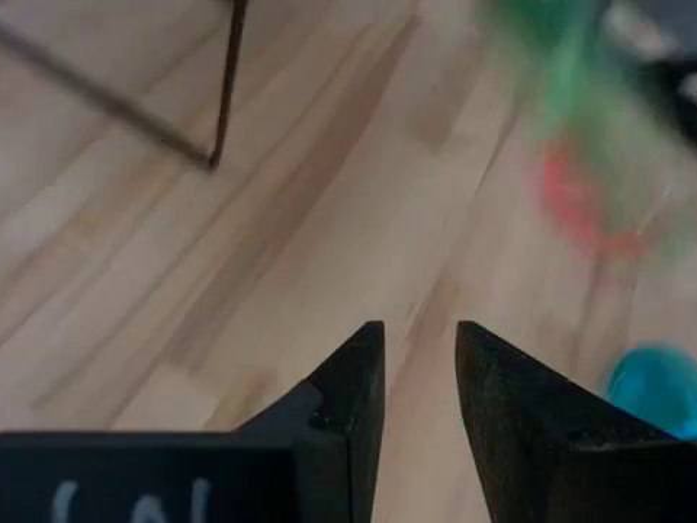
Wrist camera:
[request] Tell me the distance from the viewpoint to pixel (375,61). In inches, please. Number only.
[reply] 17.4
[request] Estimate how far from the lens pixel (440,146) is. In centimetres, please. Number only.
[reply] 42.6
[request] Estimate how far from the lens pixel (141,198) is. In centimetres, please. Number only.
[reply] 31.9
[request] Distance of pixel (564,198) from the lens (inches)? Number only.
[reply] 17.8
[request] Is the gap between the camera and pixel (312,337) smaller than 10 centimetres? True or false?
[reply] False
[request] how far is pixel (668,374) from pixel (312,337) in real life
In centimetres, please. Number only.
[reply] 32.3
